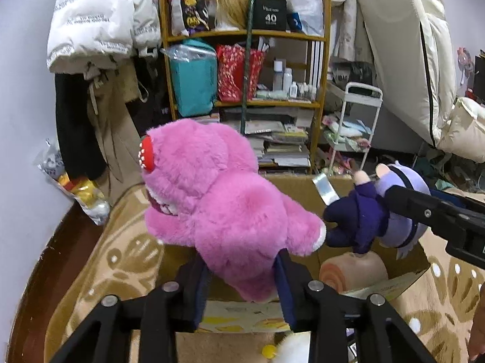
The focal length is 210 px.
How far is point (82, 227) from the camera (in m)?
0.879
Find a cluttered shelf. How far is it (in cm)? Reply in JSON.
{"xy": [272, 85], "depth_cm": 88.9}
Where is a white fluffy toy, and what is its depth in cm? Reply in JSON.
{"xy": [292, 361], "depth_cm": 13.8}
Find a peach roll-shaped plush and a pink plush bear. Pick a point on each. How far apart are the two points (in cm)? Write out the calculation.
Peach roll-shaped plush: pixel (353, 271), depth ~ 17.0 cm
Pink plush bear: pixel (221, 203), depth ~ 9.2 cm
Offset in the image plane ~ 13.5 cm
Depth offset = 17.0 - 9.2 = 7.8 cm
Straight-line distance = sqrt(offset in the image plane**2 + depth offset**2) = sqrt(13.5**2 + 7.8**2) = 15.6 cm
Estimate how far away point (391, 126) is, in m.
1.141
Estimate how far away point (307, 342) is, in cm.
15.2
